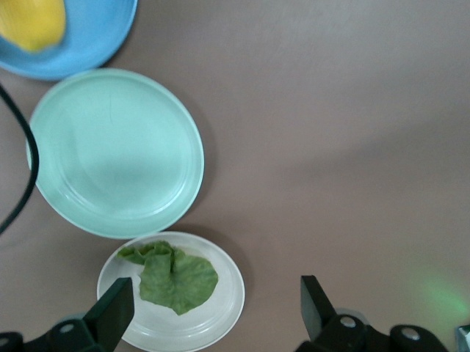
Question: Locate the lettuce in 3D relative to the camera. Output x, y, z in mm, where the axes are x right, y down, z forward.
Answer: (-88, 131, 378)

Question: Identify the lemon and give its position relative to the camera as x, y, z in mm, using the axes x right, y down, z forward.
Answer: (-204, -156, 283)

